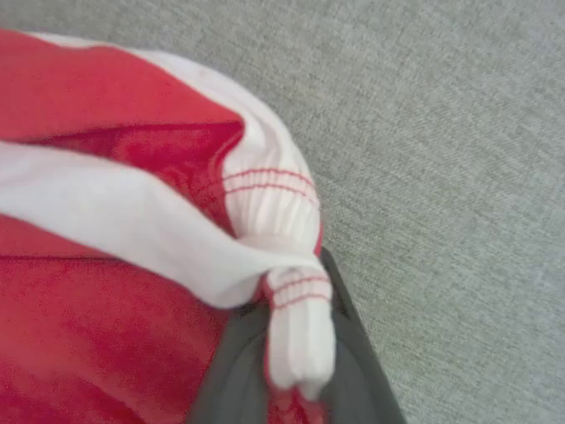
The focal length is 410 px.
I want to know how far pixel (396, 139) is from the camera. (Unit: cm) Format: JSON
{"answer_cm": 11.5}
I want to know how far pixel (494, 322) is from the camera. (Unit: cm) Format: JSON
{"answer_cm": 12.3}
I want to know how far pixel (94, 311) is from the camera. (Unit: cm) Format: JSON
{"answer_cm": 10.6}
